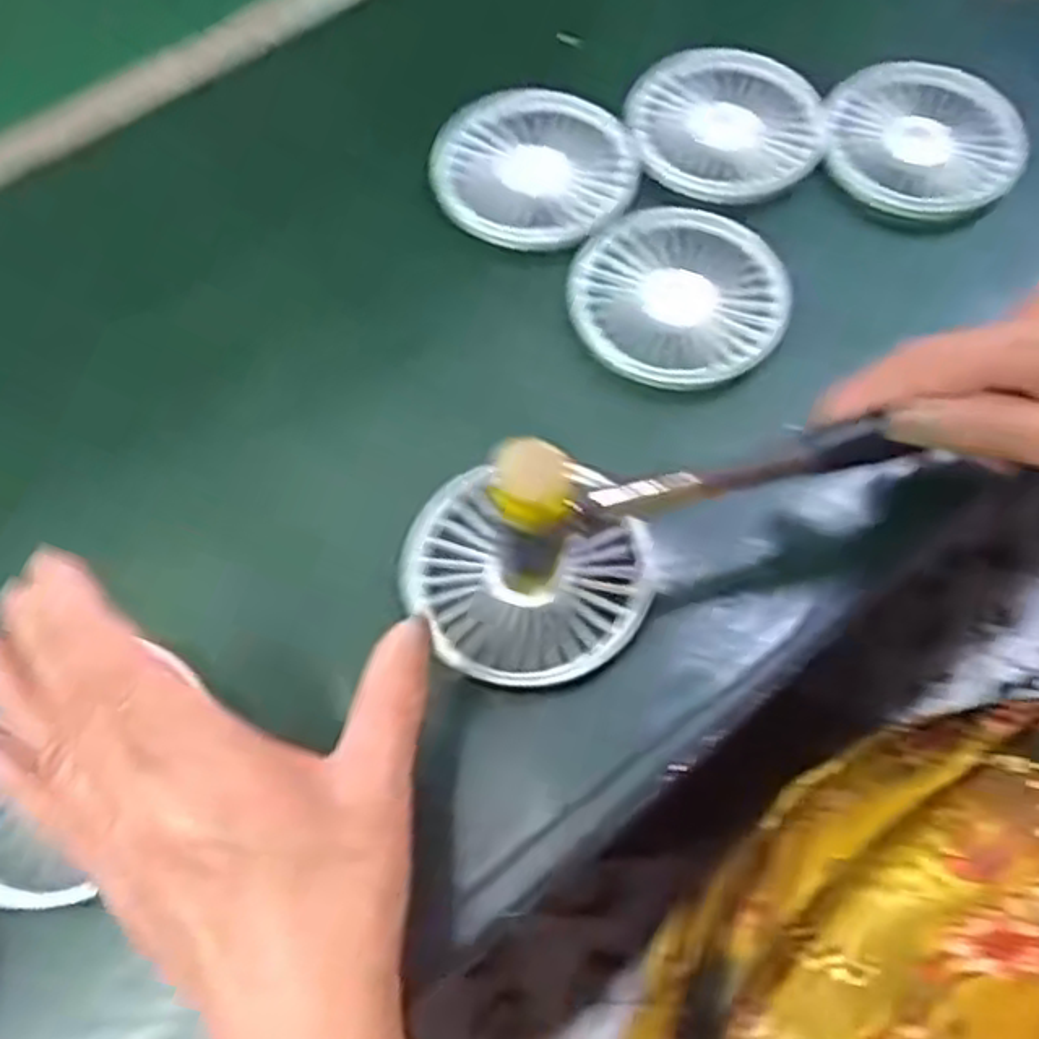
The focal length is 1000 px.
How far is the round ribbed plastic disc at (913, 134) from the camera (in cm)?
46.7
